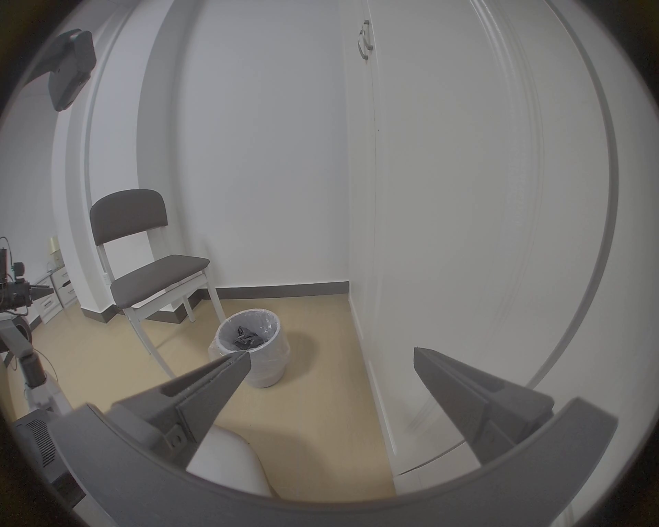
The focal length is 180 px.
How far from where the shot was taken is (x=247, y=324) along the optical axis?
64.4cm

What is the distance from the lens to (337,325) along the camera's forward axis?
915mm

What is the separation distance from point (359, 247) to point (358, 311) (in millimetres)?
273

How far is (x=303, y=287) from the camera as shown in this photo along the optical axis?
1150mm

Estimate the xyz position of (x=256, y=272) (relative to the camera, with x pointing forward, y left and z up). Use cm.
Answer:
(109.2, 47.4, -4.9)

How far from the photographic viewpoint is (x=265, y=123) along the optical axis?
0.763m

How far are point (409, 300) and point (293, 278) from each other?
0.928 m

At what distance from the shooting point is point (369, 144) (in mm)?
396

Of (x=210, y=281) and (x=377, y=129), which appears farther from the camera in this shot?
(x=210, y=281)

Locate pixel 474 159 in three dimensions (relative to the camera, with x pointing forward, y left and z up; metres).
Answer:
(0.119, -0.132, 0.097)

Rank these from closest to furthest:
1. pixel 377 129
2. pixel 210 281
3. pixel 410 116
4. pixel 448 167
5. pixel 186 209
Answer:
pixel 448 167 → pixel 410 116 → pixel 377 129 → pixel 210 281 → pixel 186 209

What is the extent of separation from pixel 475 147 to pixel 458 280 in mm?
133

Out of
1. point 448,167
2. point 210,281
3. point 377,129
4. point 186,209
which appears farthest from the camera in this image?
point 186,209

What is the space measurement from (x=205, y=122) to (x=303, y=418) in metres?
1.487

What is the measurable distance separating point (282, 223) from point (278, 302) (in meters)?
0.503

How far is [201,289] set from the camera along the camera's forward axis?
43.27 inches

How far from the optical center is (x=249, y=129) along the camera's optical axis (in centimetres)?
76.7

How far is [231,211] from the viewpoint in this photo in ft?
3.065

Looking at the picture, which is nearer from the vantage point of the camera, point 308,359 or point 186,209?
point 308,359

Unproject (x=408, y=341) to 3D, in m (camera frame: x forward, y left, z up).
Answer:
(0.280, -0.137, -0.135)

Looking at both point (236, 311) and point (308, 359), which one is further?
point (236, 311)

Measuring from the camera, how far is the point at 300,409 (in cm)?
50.7

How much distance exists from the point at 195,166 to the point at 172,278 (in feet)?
2.432
